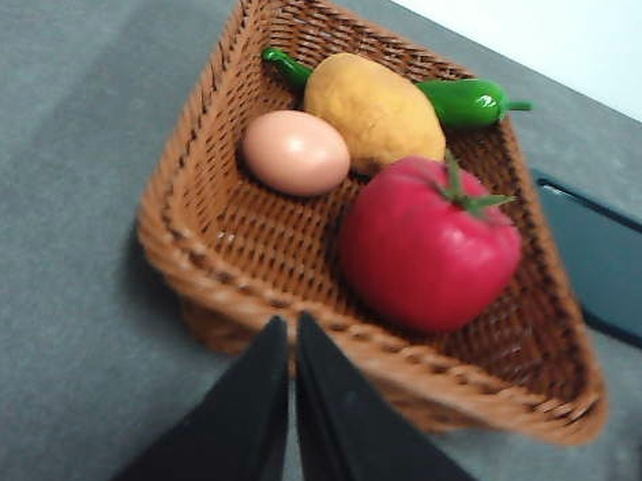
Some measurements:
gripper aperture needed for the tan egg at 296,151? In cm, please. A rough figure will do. 6
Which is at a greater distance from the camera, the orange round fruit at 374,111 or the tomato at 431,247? orange round fruit
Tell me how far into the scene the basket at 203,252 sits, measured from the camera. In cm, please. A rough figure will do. 21
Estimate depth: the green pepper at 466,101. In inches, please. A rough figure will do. 16
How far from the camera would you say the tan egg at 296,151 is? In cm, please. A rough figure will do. 31
